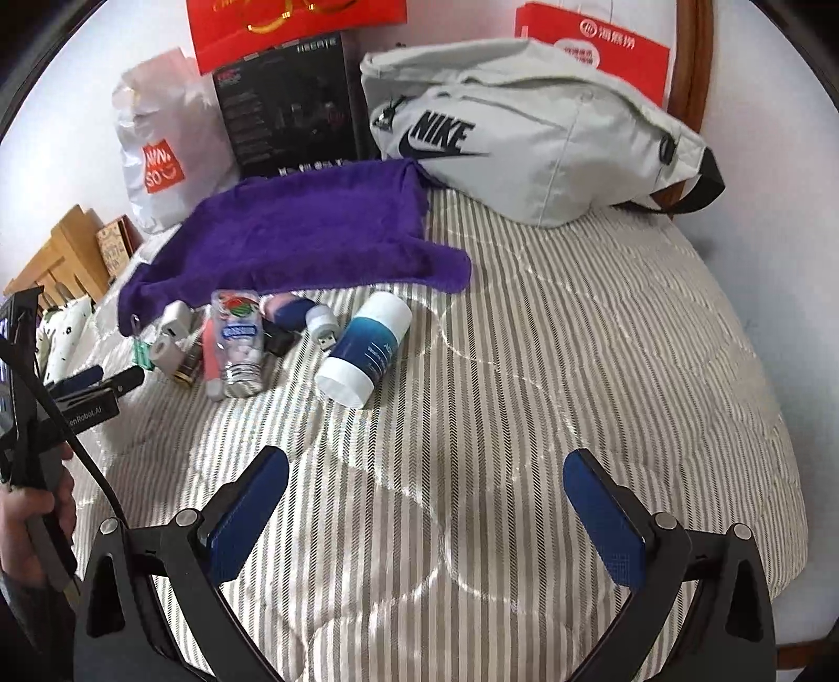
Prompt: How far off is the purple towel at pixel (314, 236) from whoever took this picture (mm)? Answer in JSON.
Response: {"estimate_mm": 317}

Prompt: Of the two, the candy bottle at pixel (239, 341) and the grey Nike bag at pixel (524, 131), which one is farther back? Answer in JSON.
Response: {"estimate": "grey Nike bag"}

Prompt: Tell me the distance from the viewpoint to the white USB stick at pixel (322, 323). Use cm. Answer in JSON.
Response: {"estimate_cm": 22.3}

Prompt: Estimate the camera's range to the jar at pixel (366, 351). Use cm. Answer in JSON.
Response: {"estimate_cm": 19.4}

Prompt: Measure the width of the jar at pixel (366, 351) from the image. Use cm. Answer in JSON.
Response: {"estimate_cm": 3.7}

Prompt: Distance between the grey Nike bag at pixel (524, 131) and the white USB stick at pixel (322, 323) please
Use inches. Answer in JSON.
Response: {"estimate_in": 9.9}

